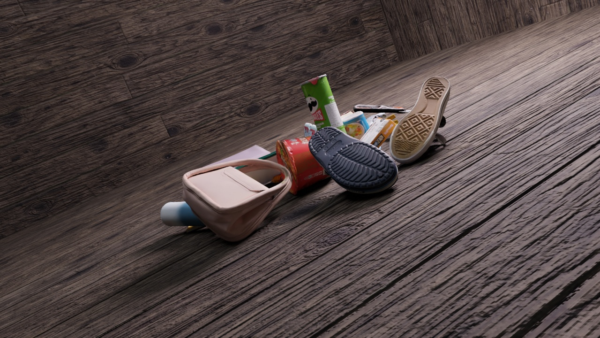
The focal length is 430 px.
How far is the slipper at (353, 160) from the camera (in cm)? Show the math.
Opposite edges: (308, 142), (396, 181)
True size across the line of sight ≈ 20.2 cm
Size in the image = √((396 − 308)² + (181 − 142)²) = 96 px
Depth = focal length × true size / size in the image = 430 × 20.2 / 96 = 90.5 cm
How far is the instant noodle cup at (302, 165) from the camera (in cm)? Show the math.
Opposite edges: (287, 139), (309, 186)
True size across the line of sight ≈ 12.7 cm
Size in the image = √((309 − 287)² + (186 − 139)²) = 52 px
Depth = focal length × true size / size in the image = 430 × 12.7 / 52 = 105.0 cm
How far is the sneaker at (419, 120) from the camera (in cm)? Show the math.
Opposite edges: (448, 80), (396, 161)
True size across the line of sight ≈ 21.8 cm
Size in the image = √((448 − 396)² + (161 − 80)²) = 96 px
Depth = focal length × true size / size in the image = 430 × 21.8 / 96 = 97.6 cm
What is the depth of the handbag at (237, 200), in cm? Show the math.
Opposite edges: (182, 183), (291, 183)
True size across the line of sight ≈ 24.2 cm
Size in the image = 291 − 182 = 109 px
Depth = focal length × true size / size in the image = 430 × 24.2 / 109 = 95.5 cm
